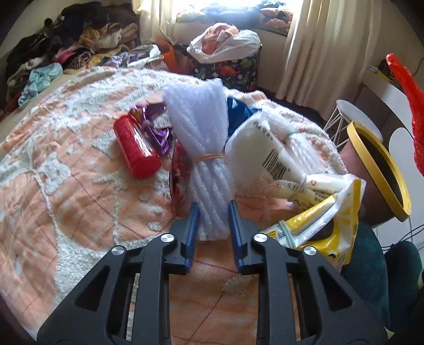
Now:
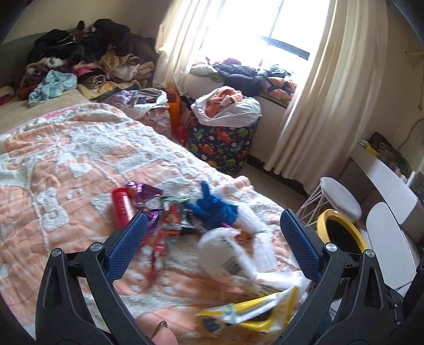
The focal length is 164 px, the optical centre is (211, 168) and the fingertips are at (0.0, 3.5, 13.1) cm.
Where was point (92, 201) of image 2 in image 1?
[95, 143]
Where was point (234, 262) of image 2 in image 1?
[276, 159]
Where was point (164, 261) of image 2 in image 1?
[186, 183]
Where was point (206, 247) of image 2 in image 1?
[238, 142]
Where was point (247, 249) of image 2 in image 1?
[286, 148]
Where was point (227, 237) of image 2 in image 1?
[261, 122]
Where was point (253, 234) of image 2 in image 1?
[287, 136]
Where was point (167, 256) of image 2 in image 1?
[190, 177]
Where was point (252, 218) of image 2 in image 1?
[281, 119]
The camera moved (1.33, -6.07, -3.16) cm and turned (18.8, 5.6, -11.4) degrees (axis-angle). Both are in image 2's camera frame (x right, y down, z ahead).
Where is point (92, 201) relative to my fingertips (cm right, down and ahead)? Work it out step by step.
Match in image 1: (95, 143)
Lens distortion: too large to triangulate
Depth by eye ~ 20.6 cm
Right of the camera ~ -19.0 cm
Down from the camera ~ 5.1 cm
Offset = (right, down, depth) - fingertips = (-19.0, 5.1, 20.6) - (0.0, 3.5, 13.1) = (-19.0, 1.6, 7.5) cm
Would closing now pinch that exact spot? no
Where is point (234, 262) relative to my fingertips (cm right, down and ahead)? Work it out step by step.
Match in image 1: (276, 159)
Lens distortion: too large to triangulate
Depth by eye ~ 16.4 cm
Right of the camera ~ 2.7 cm
Down from the camera ~ 10.7 cm
Offset = (right, down, depth) - fingertips = (2.7, 10.7, 16.4) - (0.0, 3.5, 13.1) = (2.7, 7.2, 3.3) cm
Would closing now pinch that exact spot? no
